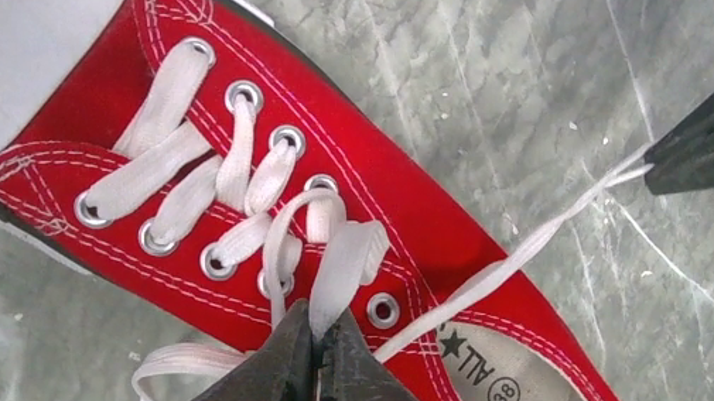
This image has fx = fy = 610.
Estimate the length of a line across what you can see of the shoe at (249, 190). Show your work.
Physical size: about 7.8 cm
Endpoints: (192, 323), (306, 60)
Size in the image = sqrt((306 - 192)^2 + (323 - 60)^2) = 287 px
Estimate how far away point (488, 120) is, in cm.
23.3
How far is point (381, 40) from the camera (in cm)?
21.6
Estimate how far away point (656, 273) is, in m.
0.267
